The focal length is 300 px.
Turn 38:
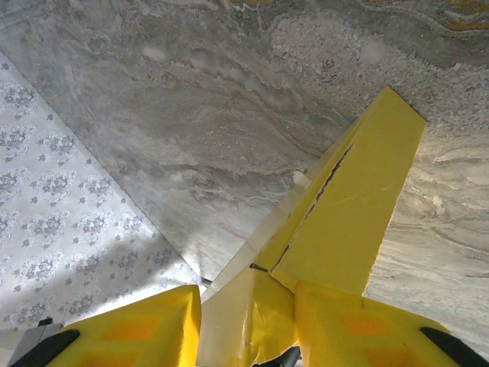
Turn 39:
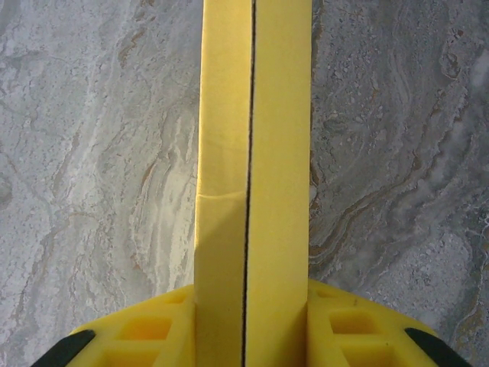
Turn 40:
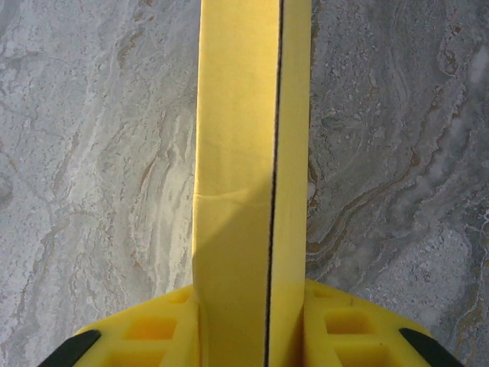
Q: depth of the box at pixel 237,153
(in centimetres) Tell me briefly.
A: The box at pixel 237,153 sits 6.9 centimeters from the camera.
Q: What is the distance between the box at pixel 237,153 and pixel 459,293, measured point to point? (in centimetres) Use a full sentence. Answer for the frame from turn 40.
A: The vector from the box at pixel 237,153 to pixel 459,293 has a length of 23.2 centimeters.
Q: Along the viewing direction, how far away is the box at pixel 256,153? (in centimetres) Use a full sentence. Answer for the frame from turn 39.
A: The box at pixel 256,153 has a depth from the camera of 7.0 centimeters.
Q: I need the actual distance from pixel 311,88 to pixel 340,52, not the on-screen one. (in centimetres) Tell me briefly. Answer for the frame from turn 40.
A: The distance separating pixel 311,88 and pixel 340,52 is roughly 3.9 centimeters.
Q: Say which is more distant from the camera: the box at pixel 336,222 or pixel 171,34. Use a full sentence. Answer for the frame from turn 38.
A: Of the pair the box at pixel 336,222 and pixel 171,34, the one farther out is pixel 171,34.
